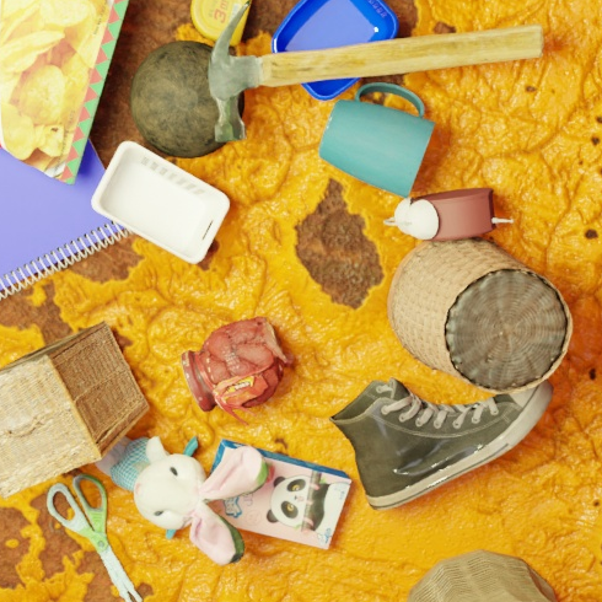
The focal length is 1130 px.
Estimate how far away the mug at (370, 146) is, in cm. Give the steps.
Edges: (398, 85), (361, 180)
True span ≈ 10.6 cm
Apparent span = √((398 - 361)² + (180 - 85)²) = 102 px
Distance = focal length · true span / apparent span = 1130 · 10.6 / 102 = 117.4 cm
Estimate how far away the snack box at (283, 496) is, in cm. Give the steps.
Edges: (221, 502), (334, 533)
True span ≈ 13.0 cm
Apparent span = √((334 - 221)² + (533 - 502)²) = 117 px
Distance = focal length · true span / apparent span = 1130 · 13.0 / 117 = 125.6 cm
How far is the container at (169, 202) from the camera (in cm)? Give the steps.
Edges: (105, 171), (217, 233)
True span ≈ 13.3 cm
Apparent span = √((217 - 105)² + (233 - 171)²) = 128 px
Distance = focal length · true span / apparent span = 1130 · 13.3 / 128 = 117.4 cm
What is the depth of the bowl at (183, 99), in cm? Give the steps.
Edges: (177, 40), (177, 157)
True span ≈ 12.0 cm
Apparent span = 157 - 40 = 117 px
Distance = focal length · true span / apparent span = 1130 · 12.0 / 117 = 115.9 cm
